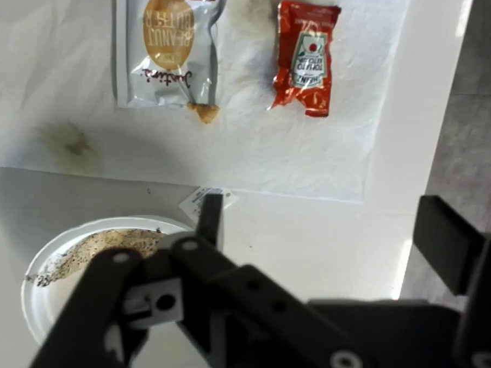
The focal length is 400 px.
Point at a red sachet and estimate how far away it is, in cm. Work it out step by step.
Position in the image: (308, 20)
Opposite edges: (299, 100), (310, 4)
Span in the image = √((310 − 299)² + (100 − 4)²) = 97 px
Real span ≈ 5.7 cm
Distance = focal length × real span ÷ span in the image = 400 × 5.7 ÷ 97 = 23.5 cm
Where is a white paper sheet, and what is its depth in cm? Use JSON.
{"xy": [25, 26], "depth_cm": 24.2}
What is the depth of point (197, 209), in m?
0.30
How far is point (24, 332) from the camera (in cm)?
35.1
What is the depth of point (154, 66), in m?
0.25
